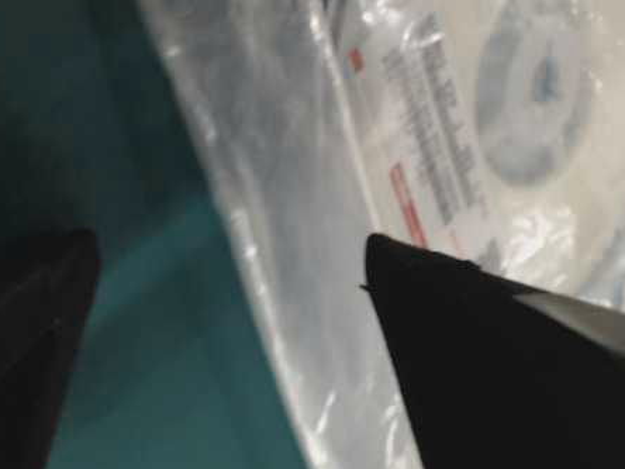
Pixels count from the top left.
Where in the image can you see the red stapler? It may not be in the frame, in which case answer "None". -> None
Is a reel visible? Yes or no? -> yes
